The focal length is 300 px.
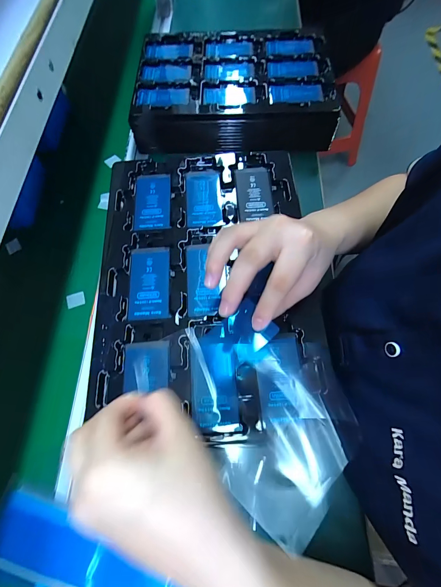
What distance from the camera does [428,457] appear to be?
0.198 metres

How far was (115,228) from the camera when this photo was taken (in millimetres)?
342

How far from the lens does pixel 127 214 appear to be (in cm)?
34.9

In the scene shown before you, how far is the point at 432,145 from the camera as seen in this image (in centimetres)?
206.2

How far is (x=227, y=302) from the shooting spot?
8.99 inches

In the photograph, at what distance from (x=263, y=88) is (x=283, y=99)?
0.140 ft

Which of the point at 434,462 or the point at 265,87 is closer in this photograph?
the point at 434,462

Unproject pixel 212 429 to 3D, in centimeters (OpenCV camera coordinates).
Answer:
(-0.7, 11.9, 26.3)

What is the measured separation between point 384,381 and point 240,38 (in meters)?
0.612

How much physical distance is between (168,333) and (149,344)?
0.070 ft

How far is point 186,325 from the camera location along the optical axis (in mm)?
297

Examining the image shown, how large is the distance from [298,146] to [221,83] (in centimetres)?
16.7

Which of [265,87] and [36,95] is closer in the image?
[36,95]

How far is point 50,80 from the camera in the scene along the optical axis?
0.318 m

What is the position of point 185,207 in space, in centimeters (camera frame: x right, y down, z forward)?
(-4.2, -10.4, 36.1)

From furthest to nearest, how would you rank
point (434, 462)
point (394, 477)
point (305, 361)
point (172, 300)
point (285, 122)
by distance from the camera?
1. point (285, 122)
2. point (172, 300)
3. point (305, 361)
4. point (394, 477)
5. point (434, 462)

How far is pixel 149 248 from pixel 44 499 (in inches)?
11.73

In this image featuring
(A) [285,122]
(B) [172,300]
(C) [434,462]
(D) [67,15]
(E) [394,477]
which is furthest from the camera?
(A) [285,122]

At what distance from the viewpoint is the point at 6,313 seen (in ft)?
1.389

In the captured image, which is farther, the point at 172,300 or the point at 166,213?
the point at 166,213

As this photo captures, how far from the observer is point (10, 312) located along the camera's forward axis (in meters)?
0.427

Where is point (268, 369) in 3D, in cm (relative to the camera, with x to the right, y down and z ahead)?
(4.6, 7.2, 28.3)

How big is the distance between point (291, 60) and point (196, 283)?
45.8 centimetres
